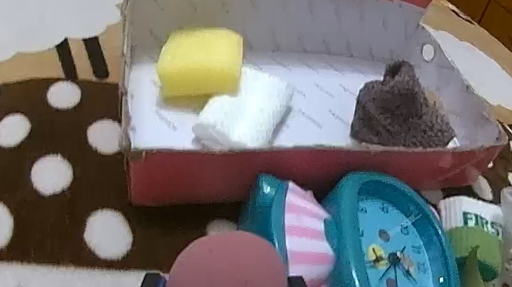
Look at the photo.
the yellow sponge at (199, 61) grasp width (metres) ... 0.059
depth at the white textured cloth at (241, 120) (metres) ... 0.237
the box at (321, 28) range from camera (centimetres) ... 31.5
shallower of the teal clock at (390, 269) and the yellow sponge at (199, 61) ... teal clock
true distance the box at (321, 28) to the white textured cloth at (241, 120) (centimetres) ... 15.1
